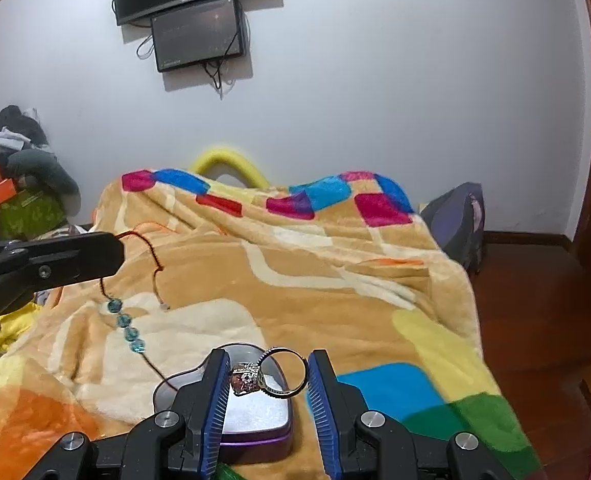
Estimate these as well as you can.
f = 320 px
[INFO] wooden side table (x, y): Not in frame
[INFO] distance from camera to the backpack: 1.23 meters
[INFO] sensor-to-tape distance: Not in this picture
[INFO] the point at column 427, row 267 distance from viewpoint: 0.46 meters
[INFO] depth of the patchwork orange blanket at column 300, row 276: 0.37 meters
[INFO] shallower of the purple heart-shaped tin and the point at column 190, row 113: The purple heart-shaped tin
